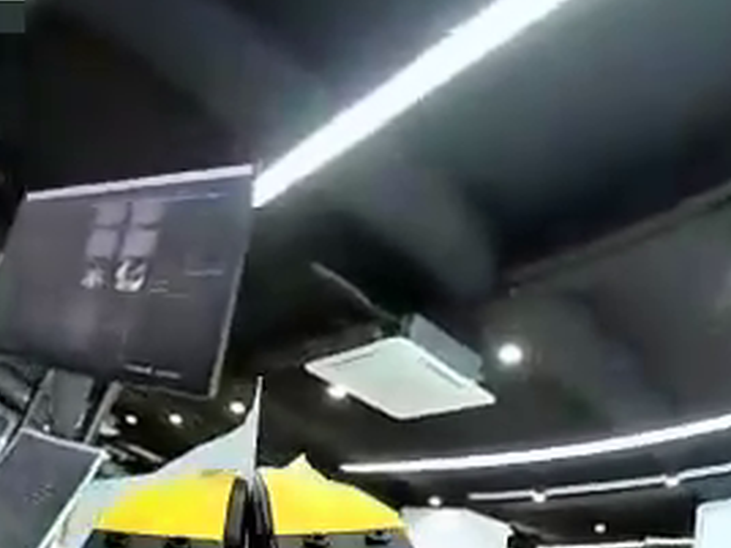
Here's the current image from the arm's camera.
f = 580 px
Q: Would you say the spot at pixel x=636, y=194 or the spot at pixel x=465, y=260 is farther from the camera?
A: The spot at pixel x=465, y=260
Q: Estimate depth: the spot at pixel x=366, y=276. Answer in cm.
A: 352cm
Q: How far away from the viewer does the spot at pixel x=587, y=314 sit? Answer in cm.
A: 328cm
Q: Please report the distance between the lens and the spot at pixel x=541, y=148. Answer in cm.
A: 257cm
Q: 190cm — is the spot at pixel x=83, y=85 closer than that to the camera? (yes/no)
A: No
